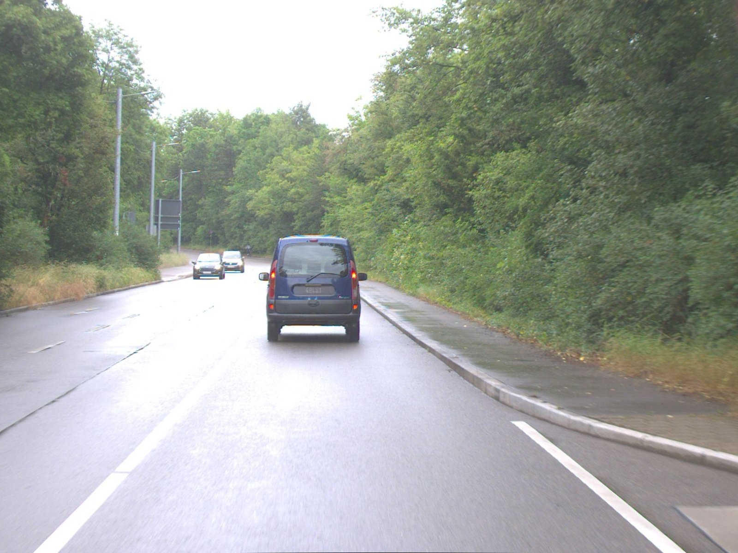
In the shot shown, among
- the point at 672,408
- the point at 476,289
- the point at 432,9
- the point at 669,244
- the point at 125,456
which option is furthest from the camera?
the point at 432,9

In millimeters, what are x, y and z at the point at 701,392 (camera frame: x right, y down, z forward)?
(3332, 1157, 15832)

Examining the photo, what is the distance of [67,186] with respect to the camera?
52.1 m

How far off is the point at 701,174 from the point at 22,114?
1884 centimetres

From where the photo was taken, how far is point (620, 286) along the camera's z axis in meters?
21.4

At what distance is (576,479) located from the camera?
35.6ft

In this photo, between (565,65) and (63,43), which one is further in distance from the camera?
(63,43)

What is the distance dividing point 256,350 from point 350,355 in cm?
179

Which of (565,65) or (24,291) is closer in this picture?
(565,65)

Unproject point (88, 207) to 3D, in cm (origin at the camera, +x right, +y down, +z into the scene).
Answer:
(-985, -243, 5555)

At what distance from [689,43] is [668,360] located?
5.59 meters

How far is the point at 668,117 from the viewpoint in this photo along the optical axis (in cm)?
2070

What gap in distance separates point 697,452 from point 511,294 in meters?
21.9

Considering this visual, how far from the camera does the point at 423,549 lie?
325 inches

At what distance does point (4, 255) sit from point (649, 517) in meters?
27.7

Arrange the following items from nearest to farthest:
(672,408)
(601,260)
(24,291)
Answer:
(672,408) < (601,260) < (24,291)

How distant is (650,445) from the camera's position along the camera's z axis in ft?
40.3

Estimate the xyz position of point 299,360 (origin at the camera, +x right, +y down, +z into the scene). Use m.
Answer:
(-0.98, 1.18, 22.38)

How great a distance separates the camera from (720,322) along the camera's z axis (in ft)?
54.9

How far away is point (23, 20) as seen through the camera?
3374 centimetres

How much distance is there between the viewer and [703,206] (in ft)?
63.5

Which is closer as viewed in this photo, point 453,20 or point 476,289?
point 476,289

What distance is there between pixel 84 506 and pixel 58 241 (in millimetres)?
37682
